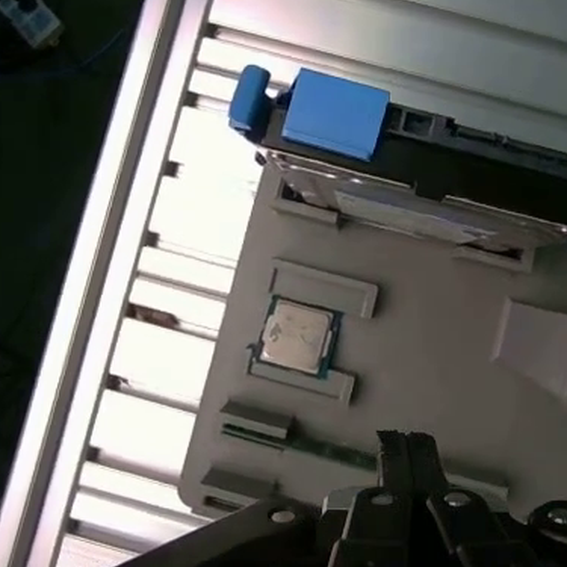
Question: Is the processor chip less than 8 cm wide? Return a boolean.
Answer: True

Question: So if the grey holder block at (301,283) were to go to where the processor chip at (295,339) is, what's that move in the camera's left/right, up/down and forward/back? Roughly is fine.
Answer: 0 cm to the left, 3 cm down and 0 cm back

